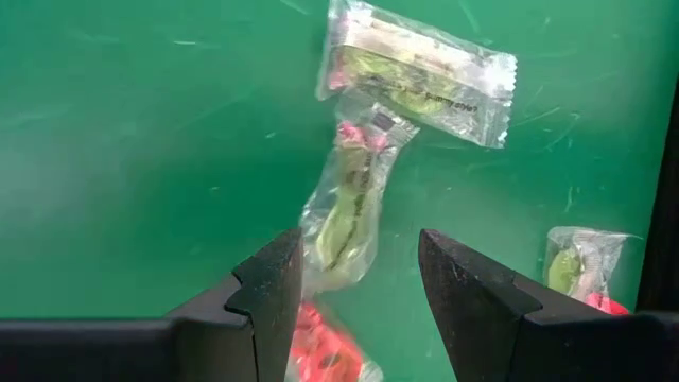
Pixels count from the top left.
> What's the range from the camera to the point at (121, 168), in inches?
4.5 inches
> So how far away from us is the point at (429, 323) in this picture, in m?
0.148 metres
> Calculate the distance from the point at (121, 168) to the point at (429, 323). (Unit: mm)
133 millimetres
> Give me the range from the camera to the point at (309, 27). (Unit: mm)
118 millimetres
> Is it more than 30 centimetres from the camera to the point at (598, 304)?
No
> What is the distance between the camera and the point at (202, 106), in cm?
11.5 centimetres
